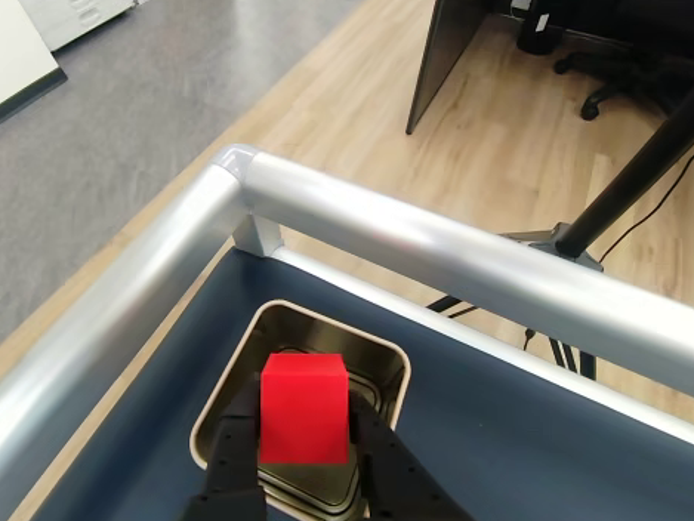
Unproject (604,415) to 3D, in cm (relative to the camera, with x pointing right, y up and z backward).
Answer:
(15.4, -9.3, -23.3)

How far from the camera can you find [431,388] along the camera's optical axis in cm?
23.2

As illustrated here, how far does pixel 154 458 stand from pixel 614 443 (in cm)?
27.4

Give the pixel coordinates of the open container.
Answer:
(375, 353)

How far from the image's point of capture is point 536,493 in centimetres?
21.7

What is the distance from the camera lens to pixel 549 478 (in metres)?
0.220

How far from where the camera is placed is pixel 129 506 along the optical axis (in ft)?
0.655

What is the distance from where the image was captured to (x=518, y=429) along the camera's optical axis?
0.227 m

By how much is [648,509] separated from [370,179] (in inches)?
44.32

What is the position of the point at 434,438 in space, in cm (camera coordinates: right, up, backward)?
(5.1, -10.7, -22.2)

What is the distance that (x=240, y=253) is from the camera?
0.263 m

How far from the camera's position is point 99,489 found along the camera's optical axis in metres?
0.202

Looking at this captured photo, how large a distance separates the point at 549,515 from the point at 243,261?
24.2 centimetres

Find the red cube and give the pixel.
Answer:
(305, 407)

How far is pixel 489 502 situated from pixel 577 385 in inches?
3.49

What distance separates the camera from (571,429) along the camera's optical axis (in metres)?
0.229
